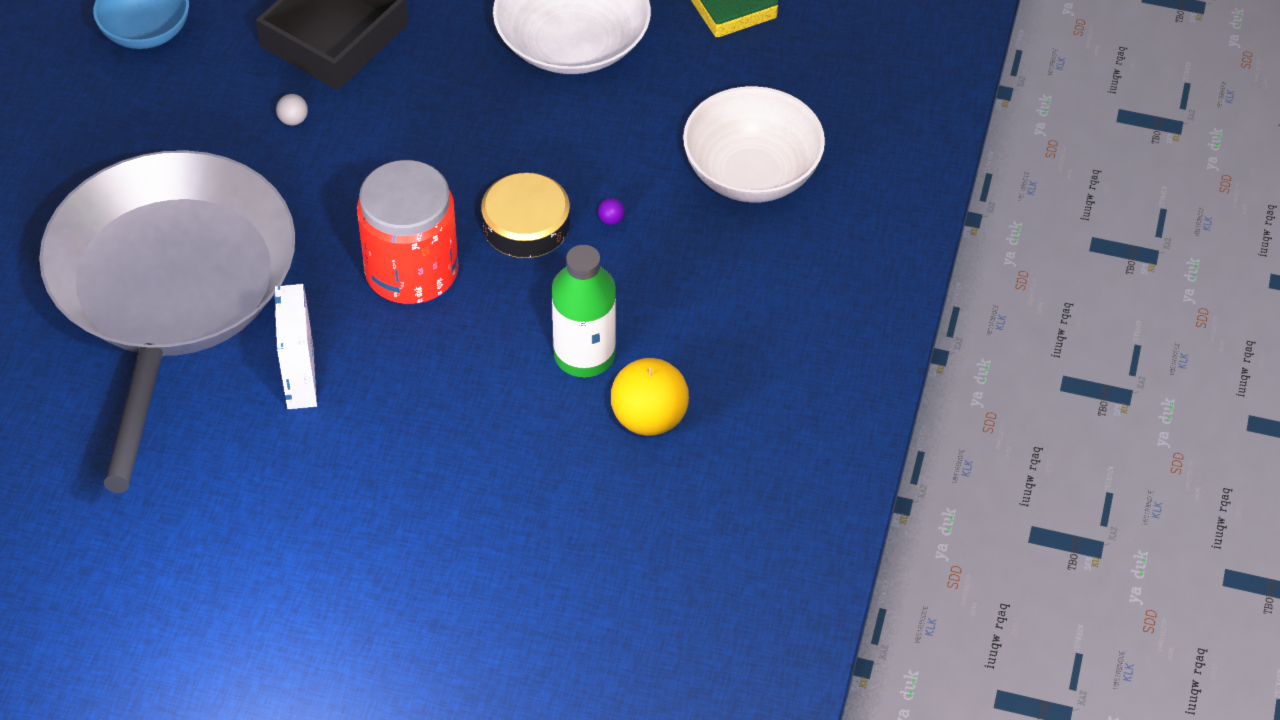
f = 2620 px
From the camera's viewpoint, the closer of the surface at (719, 553) and the bowl at (571, 31) is the surface at (719, 553).
The camera's distance to the surface at (968, 411) is greater than its distance to the bottle at (583, 314) by 3.4 ft.
The distance from the camera to the can at (525, 215) is 8.3 ft.
The distance between the lens and the surface at (635, 39) is 8.7 ft.
The surface at (1267, 51) appears at a camera distance of 12.4 ft.
The range from the camera to the surface at (497, 226) is 8.2 ft.
The surface at (178, 246) lies at roughly 8.3 ft from the camera.
